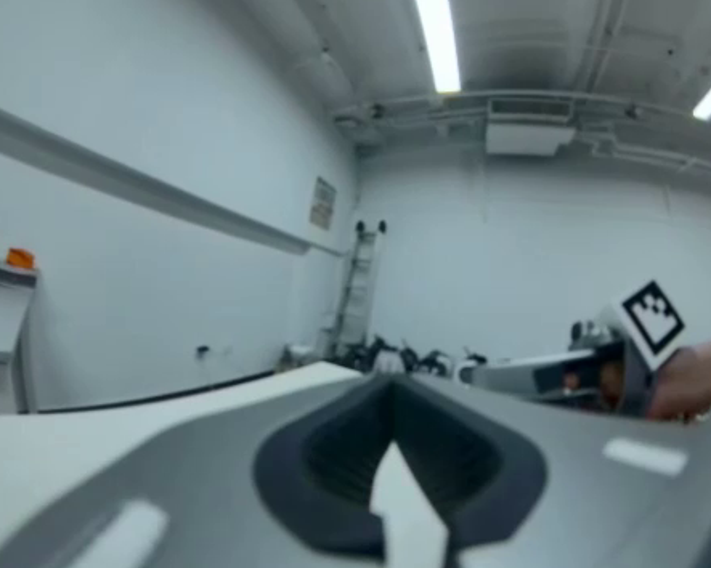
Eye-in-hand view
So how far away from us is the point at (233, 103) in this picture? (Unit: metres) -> Depth: 1.51 m.
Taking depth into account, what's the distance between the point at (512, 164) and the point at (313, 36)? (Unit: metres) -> Straight line: 2.73 m.
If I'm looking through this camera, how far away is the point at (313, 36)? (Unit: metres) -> It's roughly 1.43 m from the lens.
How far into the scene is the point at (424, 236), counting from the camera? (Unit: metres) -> Approximately 2.95 m.
